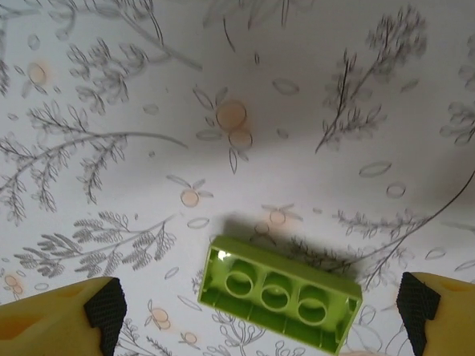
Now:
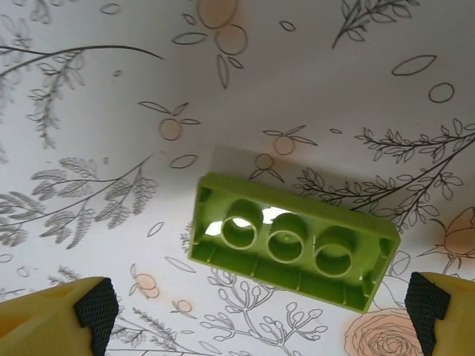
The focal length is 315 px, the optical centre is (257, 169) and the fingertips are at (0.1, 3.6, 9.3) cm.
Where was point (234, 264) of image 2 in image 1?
[234, 308]
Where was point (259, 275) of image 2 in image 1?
[253, 318]
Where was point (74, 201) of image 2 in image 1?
[106, 245]
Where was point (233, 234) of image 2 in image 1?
[234, 284]
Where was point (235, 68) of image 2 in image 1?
[242, 160]
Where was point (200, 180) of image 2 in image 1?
[211, 242]
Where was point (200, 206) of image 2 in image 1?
[210, 262]
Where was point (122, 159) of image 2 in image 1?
[149, 217]
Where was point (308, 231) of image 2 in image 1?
[293, 287]
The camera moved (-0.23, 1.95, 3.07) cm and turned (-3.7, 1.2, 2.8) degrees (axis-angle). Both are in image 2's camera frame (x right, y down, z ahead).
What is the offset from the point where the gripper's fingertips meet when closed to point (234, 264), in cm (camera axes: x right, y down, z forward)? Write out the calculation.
In image 1: (234, 308)
Lens distortion: small
Corrected for the turn = (234, 308) rotated by (3.7, -1.2, -2.8) degrees = (234, 286)
Shift in y = 286 − 264 = 22 px
Pixels from centre = 286 − 169 = 117 px
Depth = (focal length × move down − pixels from centre × move ahead) / shift = (315 × 1.95 − 117 × 3.07) / 22 = (614.25 − 359.19) / 22 = 255.06 / 22 = 11.6 cm
Right of the camera = (x − centre x) × depth / focal length = (234 − 257) × 11.6 / 315 = -0.8 cm
Down from the camera = (y − centre y) × depth / focal length = (264 − 169) × 11.6 / 315 = 3.5 cm
From the fingertips = (right, down, depth) − fingertips = (-0.8, 3.5, 11.6) − (0.1, 3.6, 9.3) = (-0.9, -0.1, 2.3) cm
Between the fingers? no
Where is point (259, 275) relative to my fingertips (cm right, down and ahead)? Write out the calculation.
In image 1: (253, 318)
Lens distortion: small, but the shift is too small to rely on once the turn is undone
Estimated depth ≈ 11.0 cm
Right of the camera = (x − centre x) × depth / focal length = (259 − 257) × 11.0 / 315 = 0.1 cm
Down from the camera = (y − centre y) × depth / focal length = (275 − 169) × 11.0 / 315 = 3.7 cm
From the fingertips = (right, down, depth) − fingertips = (0.1, 3.7, 11.0) − (0.1, 3.6, 9.3) = (0.0, 0.1, 1.7) cm
Between the fingers? maybe
